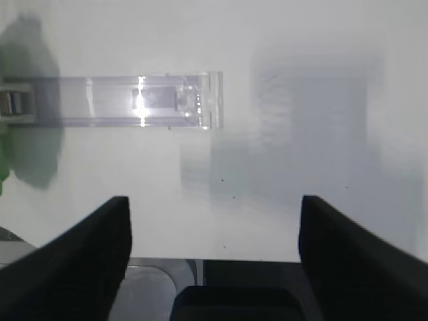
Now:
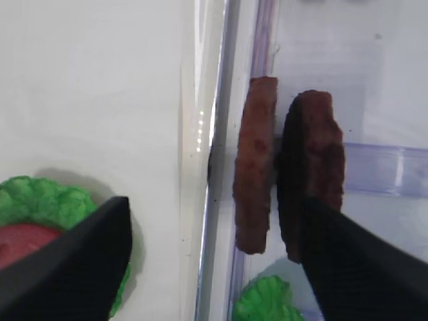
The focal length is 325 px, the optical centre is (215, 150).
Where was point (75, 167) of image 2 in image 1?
out of view
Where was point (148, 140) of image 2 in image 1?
out of view
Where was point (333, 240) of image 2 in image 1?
on the gripper
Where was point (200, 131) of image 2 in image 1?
out of view
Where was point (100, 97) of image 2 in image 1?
out of view
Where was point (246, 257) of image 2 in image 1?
out of view
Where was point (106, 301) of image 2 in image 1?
on the gripper
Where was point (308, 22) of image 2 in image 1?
out of view
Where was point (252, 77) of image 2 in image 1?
out of view
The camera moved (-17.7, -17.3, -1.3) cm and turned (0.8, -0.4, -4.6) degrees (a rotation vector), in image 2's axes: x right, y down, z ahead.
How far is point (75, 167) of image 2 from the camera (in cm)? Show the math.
Match in image 1: out of view, so can't triangulate
Depth by eye ≈ 23.5 cm
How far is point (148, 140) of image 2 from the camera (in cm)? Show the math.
Match in image 1: out of view, so can't triangulate
Depth by eye ≈ 23.0 cm
